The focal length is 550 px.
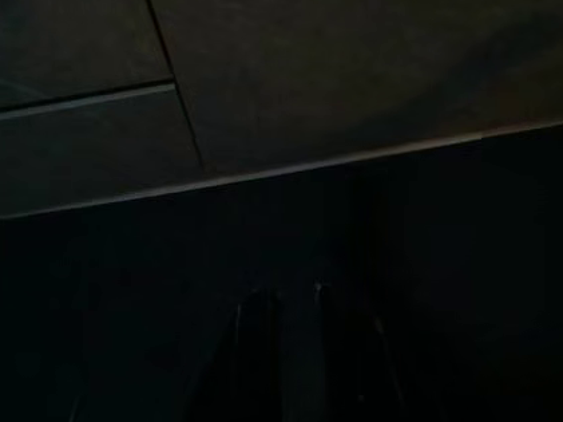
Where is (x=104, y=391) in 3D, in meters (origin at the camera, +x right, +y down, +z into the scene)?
(-0.236, 0.242, 0.714)

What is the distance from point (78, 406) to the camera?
711mm

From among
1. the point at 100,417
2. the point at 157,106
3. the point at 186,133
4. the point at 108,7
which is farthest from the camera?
the point at 100,417

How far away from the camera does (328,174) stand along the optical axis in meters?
0.730

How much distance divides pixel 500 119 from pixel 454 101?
12.0 cm

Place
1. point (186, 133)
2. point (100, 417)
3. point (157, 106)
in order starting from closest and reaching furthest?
1. point (157, 106)
2. point (186, 133)
3. point (100, 417)

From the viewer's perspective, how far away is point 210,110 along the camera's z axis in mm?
446

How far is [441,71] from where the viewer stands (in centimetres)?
46.0

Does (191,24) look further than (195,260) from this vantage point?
No

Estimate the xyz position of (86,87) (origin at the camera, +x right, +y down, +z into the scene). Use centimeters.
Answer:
(-13.8, -8.7, 37.5)

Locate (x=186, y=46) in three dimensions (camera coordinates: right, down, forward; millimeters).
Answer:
(-62, -107, 345)

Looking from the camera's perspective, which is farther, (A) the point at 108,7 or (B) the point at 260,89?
(B) the point at 260,89

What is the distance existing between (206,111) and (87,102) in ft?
0.319

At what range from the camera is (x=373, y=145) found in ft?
2.051

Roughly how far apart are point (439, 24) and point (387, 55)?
0.147 feet

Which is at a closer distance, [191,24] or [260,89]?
[191,24]

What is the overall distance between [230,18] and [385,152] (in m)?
0.392

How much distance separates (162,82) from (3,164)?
0.649 feet

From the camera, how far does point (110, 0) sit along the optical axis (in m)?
0.291

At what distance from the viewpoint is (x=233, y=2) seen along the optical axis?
0.311 meters

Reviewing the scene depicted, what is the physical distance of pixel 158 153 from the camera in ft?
1.722

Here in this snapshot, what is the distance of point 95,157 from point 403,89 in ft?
0.959

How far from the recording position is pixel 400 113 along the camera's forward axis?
1.776 feet
